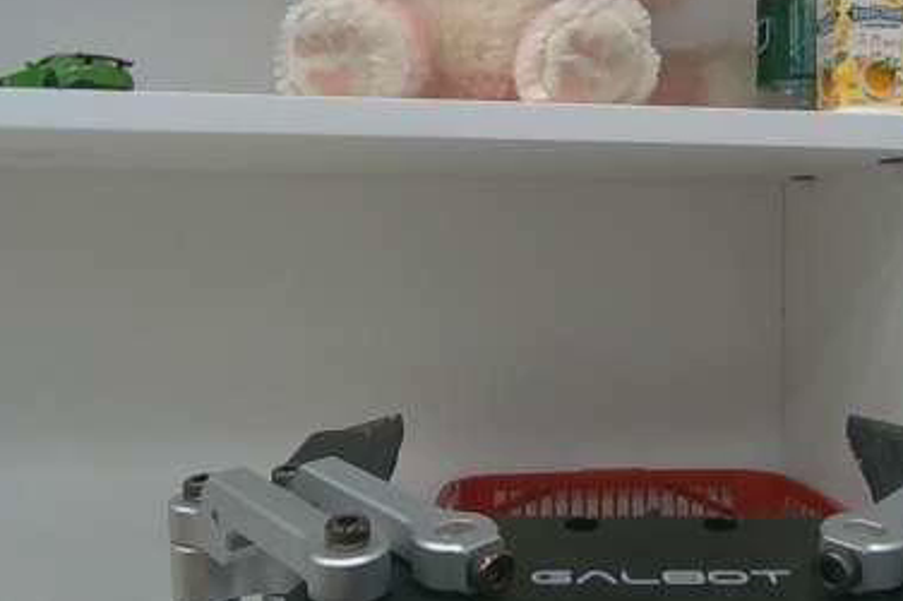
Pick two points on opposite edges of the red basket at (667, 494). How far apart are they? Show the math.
Real span ≈ 25.2 cm
Edge pixels: (440, 494), (820, 494)
Span in the image = 820 − 440 = 380 px
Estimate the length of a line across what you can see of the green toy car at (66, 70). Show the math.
Real span ≈ 5.2 cm
Edge pixels: (20, 69), (128, 72)
Span in the image = √((128 − 20)² + (72 − 69)²) = 108 px
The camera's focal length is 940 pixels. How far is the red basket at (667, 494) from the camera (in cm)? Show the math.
Depth = focal length × real span / span in the image = 940 × 25.2 / 380 = 62.3 cm
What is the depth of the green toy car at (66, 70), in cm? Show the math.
Depth = focal length × real span / span in the image = 940 × 5.2 / 108 = 45.3 cm
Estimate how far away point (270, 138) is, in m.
0.436
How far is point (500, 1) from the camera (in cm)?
53.2
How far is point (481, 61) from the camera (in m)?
0.529
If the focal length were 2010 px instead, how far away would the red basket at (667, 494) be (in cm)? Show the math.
Depth = focal length × real span / span in the image = 2010 × 25.2 / 380 = 133.3 cm
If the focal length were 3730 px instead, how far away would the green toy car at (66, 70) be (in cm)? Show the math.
Depth = focal length × real span / span in the image = 3730 × 5.2 / 108 = 179.6 cm
